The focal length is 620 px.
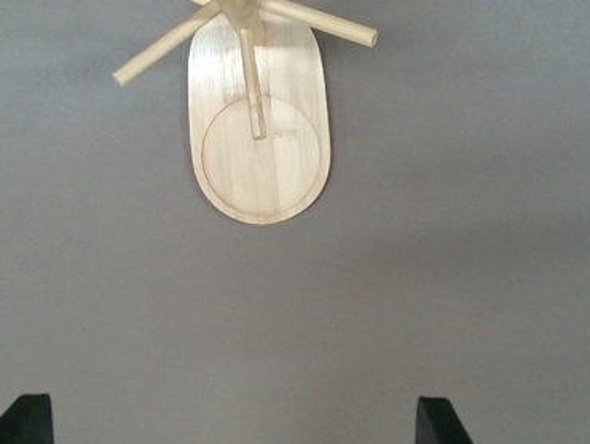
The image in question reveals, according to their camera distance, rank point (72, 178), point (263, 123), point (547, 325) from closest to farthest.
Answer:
point (263, 123), point (72, 178), point (547, 325)

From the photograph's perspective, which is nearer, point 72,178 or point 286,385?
point 72,178

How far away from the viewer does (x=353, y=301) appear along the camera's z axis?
0.65 meters

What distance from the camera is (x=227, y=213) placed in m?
0.62

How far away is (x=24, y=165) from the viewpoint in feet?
2.02

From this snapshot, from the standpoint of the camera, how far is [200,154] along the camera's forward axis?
0.61 meters

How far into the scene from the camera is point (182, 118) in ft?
2.01

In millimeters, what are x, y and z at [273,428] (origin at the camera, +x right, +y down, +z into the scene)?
(-24, 224, 677)

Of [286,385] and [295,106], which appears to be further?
[286,385]

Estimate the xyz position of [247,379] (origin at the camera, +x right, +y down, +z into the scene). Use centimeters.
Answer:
(-5.1, 16.8, 66.6)

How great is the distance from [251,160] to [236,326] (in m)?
0.18

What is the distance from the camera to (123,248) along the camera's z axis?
2.085 feet

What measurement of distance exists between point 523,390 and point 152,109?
49.0 cm

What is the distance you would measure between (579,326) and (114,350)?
1.617ft

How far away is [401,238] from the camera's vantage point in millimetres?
639

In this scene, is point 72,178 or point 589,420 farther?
point 589,420

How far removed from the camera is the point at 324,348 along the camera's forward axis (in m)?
0.66

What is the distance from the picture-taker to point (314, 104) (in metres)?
0.60

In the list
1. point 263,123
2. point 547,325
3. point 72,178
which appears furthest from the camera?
point 547,325

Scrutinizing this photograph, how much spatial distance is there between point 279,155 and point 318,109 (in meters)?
0.06

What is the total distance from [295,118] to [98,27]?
0.701 ft

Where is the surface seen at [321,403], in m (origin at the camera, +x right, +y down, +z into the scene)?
(0.028, 0.194, 0.673)

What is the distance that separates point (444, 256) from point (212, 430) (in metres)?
0.31
